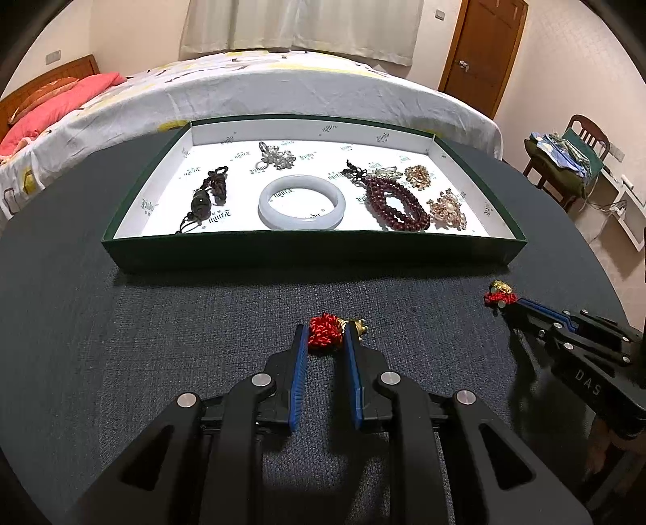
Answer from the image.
1. Need the camera-distance difference: the spot at (505, 114) minus the spot at (181, 451). (Unit: mm)
1599mm.
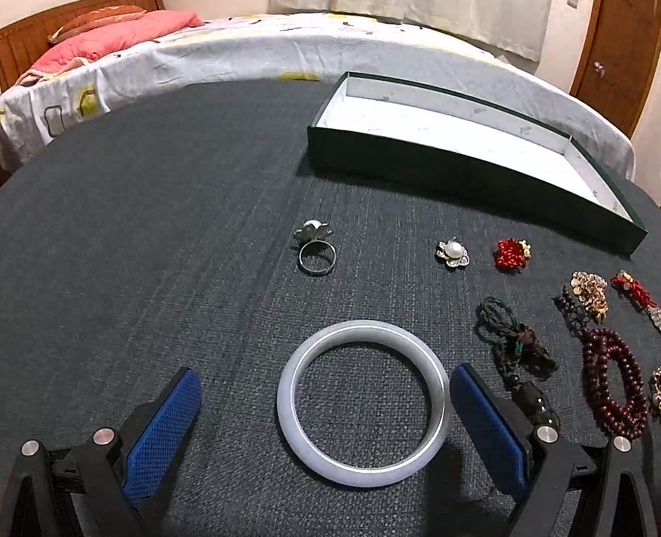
2. Need the camera-distance difference: the spot at (138, 54) minus the spot at (435, 467). (Unit: mm)
381mm.
